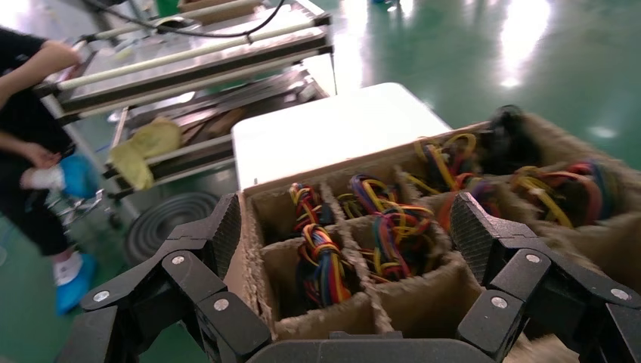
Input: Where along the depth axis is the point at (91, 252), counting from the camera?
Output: 1.817 meters.
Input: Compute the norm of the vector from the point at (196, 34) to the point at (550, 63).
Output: 2.337 meters.
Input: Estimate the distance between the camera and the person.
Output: 1.365 meters.
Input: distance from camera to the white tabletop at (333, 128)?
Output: 0.966 meters.
